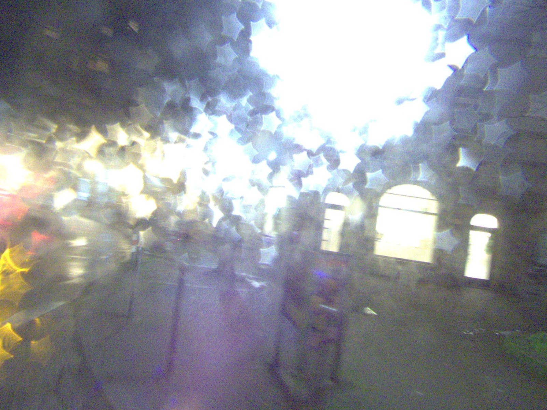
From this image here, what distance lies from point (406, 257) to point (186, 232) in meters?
10.0

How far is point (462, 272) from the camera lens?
12313 mm

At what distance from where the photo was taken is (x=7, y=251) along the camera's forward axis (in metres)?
7.20

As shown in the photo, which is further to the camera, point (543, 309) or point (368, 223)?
point (368, 223)

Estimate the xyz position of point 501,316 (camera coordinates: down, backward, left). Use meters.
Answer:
(2.54, -7.96, -5.38)

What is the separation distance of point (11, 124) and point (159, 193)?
1457 centimetres

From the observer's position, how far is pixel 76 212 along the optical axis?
74.6ft

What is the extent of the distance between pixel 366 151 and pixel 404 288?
5013 mm

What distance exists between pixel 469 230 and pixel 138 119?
85.2 ft

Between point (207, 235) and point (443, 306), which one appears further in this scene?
point (207, 235)

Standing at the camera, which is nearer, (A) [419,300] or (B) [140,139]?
(A) [419,300]

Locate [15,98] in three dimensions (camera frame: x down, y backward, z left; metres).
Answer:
(-10.33, -33.90, 25.98)

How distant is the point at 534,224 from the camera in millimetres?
12213

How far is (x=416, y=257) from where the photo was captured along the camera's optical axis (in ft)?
49.0

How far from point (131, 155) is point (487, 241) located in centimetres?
2629

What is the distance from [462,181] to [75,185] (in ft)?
105

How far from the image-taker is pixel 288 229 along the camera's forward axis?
12765mm

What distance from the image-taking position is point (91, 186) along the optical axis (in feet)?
101

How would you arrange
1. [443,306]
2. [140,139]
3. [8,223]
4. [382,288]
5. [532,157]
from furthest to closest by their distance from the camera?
[140,139]
[532,157]
[8,223]
[382,288]
[443,306]

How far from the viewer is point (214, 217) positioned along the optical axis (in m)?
19.8

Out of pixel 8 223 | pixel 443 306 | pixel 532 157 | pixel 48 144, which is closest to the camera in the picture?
pixel 443 306

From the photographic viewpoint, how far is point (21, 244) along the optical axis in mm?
8224

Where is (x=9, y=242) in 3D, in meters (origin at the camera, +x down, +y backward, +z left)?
(0.89, -8.12, 6.44)
